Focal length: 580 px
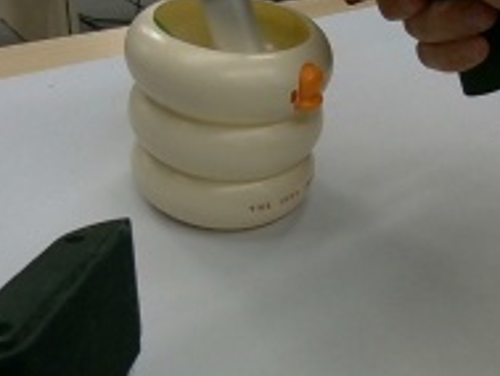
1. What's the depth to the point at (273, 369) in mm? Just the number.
241
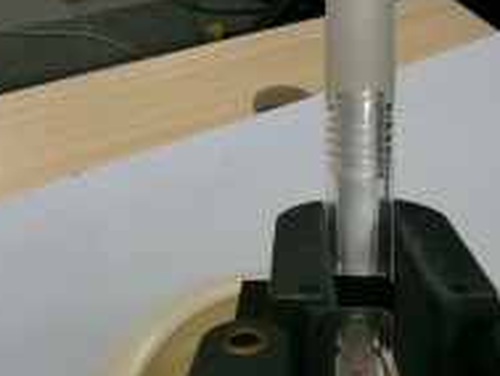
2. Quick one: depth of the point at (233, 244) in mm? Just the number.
278
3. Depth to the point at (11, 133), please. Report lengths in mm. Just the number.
340
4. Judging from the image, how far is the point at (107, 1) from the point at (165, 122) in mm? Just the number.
1477
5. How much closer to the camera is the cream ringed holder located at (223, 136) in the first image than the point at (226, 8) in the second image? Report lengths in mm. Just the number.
1468
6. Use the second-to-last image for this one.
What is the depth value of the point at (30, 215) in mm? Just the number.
311
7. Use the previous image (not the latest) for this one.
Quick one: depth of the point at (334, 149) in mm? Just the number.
389
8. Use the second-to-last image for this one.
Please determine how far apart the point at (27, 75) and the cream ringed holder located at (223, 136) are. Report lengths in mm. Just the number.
228
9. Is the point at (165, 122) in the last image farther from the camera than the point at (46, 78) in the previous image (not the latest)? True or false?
False.
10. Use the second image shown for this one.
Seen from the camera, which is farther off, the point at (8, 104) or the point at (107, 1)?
point at (107, 1)
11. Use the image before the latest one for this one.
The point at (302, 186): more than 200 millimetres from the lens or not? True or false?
True.
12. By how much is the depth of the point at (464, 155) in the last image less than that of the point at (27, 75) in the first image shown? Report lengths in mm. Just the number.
91
